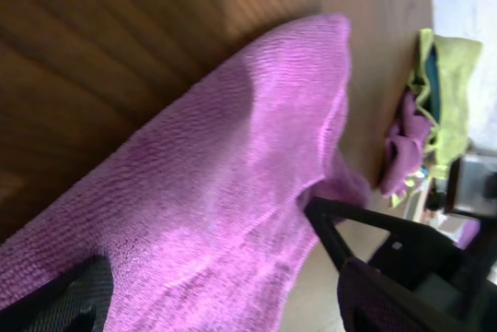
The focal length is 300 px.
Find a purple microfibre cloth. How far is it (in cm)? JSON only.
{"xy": [409, 132], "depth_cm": 41.5}
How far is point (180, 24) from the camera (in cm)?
12.1
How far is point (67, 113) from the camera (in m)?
0.097
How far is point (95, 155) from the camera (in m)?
0.107
